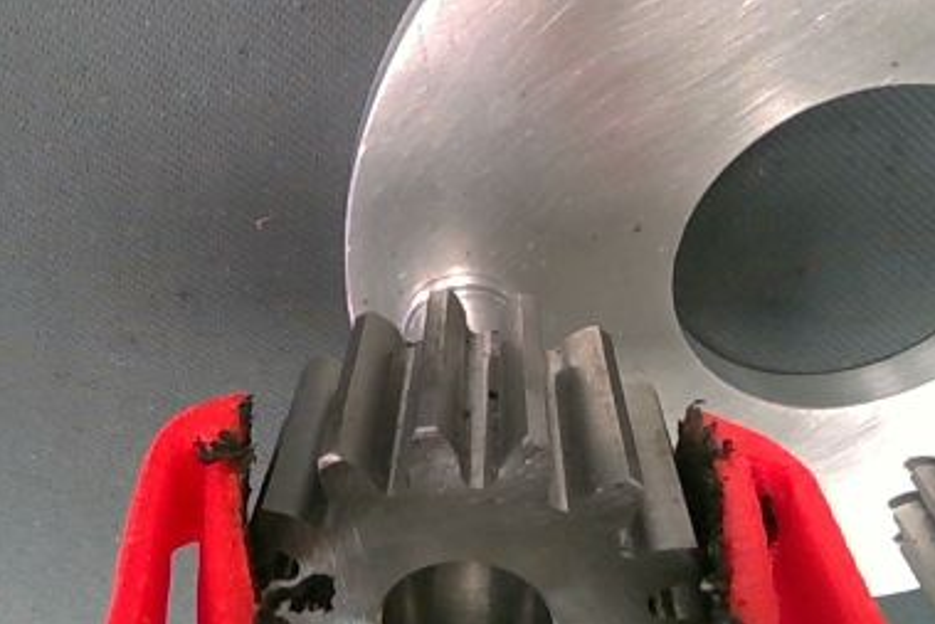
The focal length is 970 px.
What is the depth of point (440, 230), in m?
0.128
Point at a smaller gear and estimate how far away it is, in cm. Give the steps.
Position in the image: (469, 590)
Opposite edges: (252, 535), (691, 535)
Size in pixels = 691 − 252 = 439 px
True size ≈ 3.6 cm
Depth = focal length × true size / size in pixels = 970 × 3.6 / 439 = 8.0 cm
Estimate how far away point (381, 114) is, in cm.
12.1
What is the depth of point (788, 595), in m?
0.078
